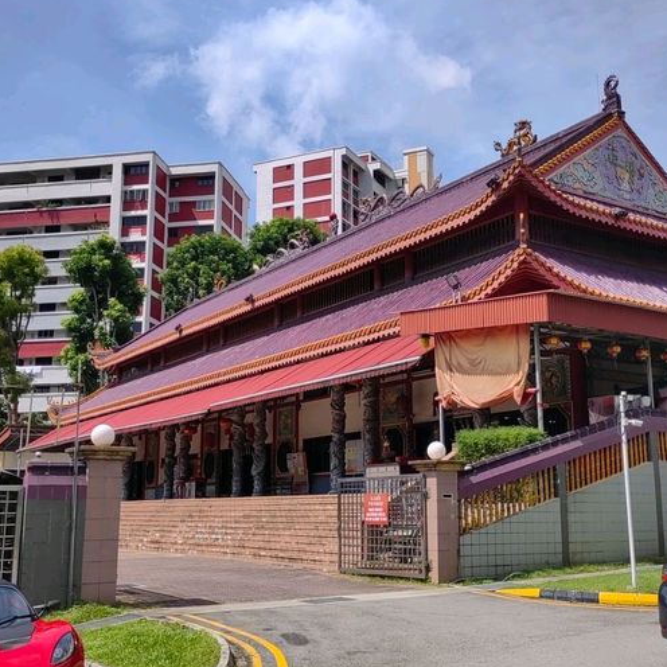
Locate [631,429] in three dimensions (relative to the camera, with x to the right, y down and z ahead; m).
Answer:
(6.36, 2.05, 18.03)

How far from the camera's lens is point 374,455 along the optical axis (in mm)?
22738

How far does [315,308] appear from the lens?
30312mm

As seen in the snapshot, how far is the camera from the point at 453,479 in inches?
617

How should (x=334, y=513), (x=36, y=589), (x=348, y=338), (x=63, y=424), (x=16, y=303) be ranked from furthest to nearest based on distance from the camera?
(x=16, y=303)
(x=63, y=424)
(x=348, y=338)
(x=334, y=513)
(x=36, y=589)

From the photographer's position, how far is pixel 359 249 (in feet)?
99.8

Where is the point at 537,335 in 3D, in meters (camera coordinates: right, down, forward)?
(4.43, 0.04, 18.36)

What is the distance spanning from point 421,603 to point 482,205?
11942mm

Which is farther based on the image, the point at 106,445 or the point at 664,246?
the point at 664,246

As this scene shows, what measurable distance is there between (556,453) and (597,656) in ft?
28.7

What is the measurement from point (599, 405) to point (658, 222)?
7.24m

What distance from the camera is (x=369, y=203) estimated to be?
3685cm

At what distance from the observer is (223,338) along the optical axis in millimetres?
36636

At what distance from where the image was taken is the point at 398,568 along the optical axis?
1596 centimetres

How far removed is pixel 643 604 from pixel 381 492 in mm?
5735

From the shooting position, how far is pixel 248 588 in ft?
50.4

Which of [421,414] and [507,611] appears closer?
[507,611]

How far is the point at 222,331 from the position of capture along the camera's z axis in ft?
121

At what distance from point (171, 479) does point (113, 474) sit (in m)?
21.8

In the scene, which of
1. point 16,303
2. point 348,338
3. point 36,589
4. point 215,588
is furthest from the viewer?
point 16,303

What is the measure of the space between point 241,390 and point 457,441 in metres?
10.5

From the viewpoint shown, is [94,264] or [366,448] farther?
[94,264]

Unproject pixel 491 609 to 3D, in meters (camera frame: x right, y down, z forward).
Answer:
(2.26, 3.95, 12.12)
